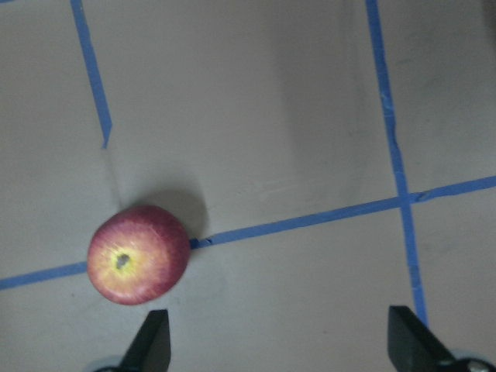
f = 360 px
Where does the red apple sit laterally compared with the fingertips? 0.095 m left
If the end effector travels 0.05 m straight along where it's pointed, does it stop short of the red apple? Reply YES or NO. YES
